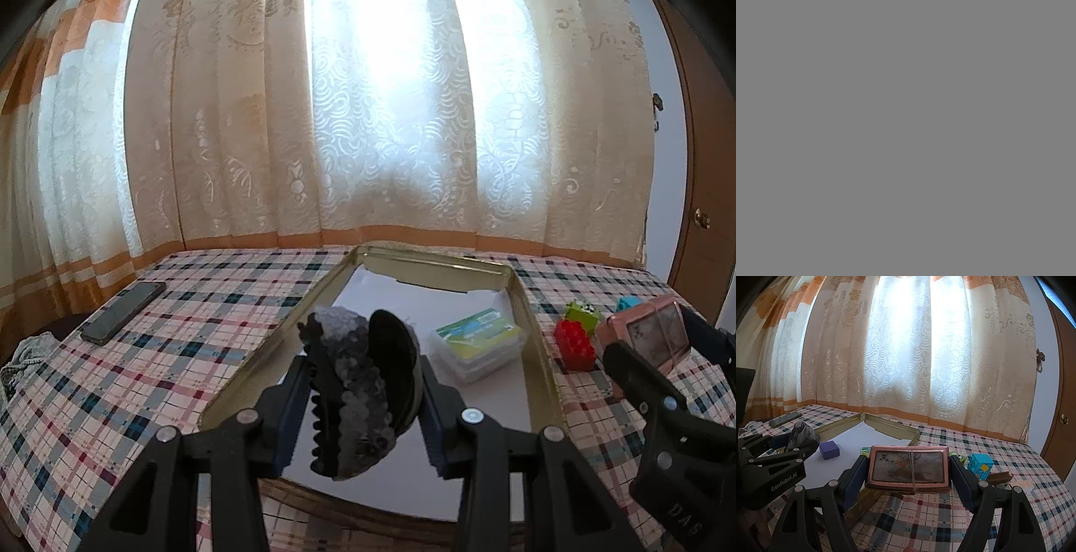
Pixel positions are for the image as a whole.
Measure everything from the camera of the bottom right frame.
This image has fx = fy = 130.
In this photo, does the pink case at 908,468 lie less than 6 in from the point the shot was taken from? Yes or no?

yes

Find the distance between the card box at 864,450 and the camera. Report lengths in inches. Digits only.

9.7

the depth at point 938,454? Report lengths in inches. Digits only.

4.3

